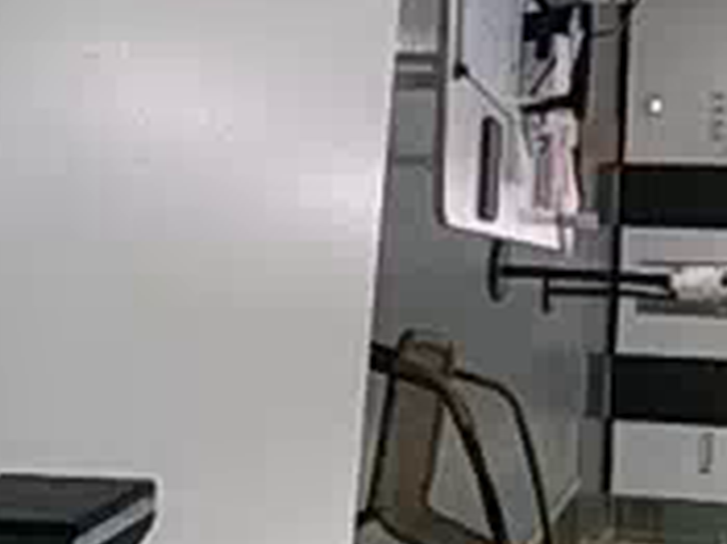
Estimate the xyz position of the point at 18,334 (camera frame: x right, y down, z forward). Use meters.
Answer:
(-0.121, 0.021, 0.363)

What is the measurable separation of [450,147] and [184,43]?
784 millimetres

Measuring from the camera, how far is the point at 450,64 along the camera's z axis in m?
1.174

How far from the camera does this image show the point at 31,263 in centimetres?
36.7

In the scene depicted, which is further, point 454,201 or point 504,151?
point 504,151

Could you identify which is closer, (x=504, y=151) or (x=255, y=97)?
(x=255, y=97)

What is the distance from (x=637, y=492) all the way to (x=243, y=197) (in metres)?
10.030

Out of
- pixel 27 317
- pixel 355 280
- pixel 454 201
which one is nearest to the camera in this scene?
pixel 27 317

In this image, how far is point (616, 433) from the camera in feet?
32.429

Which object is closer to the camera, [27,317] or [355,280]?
[27,317]

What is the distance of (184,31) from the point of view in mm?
442

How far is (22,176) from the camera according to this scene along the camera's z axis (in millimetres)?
359

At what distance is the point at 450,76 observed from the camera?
3.864 feet

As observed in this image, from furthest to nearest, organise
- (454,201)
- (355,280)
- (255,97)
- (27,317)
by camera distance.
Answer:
(454,201)
(355,280)
(255,97)
(27,317)

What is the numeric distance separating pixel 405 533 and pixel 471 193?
2.880 feet

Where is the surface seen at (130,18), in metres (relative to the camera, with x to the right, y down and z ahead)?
(-0.097, -0.109, 0.407)

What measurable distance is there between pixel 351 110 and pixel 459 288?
12.964 ft

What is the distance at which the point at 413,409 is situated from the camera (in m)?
1.915

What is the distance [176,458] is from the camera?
0.457 meters

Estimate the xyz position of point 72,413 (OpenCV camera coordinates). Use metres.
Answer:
(-0.110, 0.054, 0.391)

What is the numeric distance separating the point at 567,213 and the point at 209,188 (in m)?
1.534

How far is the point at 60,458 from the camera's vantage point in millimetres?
386

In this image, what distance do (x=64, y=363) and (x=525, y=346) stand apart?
19.307 feet
